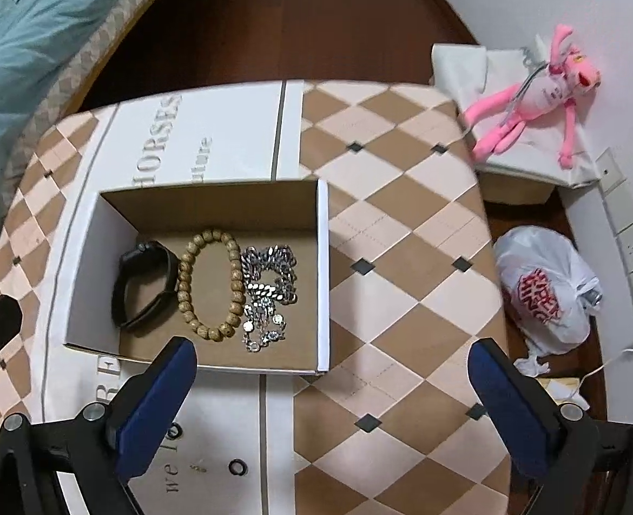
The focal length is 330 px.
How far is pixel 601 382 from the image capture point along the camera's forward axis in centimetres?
51.6

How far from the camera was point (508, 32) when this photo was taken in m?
0.733

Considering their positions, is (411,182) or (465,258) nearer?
(465,258)

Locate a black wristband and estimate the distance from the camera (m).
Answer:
(145,284), 0.259 m

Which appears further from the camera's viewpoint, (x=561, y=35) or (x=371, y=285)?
(x=561, y=35)

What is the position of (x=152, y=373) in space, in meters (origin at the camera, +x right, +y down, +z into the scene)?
(-0.047, 0.033, 0.083)

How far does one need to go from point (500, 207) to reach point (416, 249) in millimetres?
622

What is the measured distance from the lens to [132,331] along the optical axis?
24.4cm

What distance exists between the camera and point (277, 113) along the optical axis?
327 mm

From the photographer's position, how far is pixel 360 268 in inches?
10.28

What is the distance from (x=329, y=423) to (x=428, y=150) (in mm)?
258

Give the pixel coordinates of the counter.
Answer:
(404,225)

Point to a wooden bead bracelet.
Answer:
(210, 284)

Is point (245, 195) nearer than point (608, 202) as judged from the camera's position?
Yes

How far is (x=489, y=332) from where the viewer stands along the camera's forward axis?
0.236m

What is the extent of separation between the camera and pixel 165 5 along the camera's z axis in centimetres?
129.4

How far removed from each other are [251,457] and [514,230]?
0.708m

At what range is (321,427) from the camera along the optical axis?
0.715 ft

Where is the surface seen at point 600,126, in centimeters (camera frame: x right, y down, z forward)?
(61.6, -28.0, 48.7)

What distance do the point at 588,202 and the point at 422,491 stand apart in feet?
2.405

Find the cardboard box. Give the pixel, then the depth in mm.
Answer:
(323, 268), 187 mm
